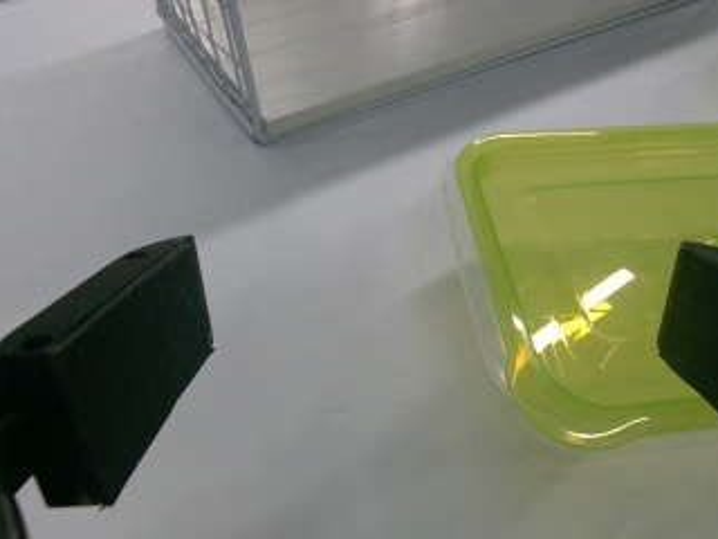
Prompt: How far from the surface at (328, 48) is the rectangular container at (654, 270)?
Response: 212 mm

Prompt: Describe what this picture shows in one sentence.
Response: Two black gripper fingers are seen over a pale surface with a clear plastic container with a translucent yellow-green lid on the right and part of a wire basket at the top.

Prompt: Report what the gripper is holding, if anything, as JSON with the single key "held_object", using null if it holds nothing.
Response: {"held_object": null}

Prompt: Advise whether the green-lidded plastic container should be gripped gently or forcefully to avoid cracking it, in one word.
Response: Gently

Prompt: Find the depth of the rectangular container at (654, 270).
Response: 193 mm

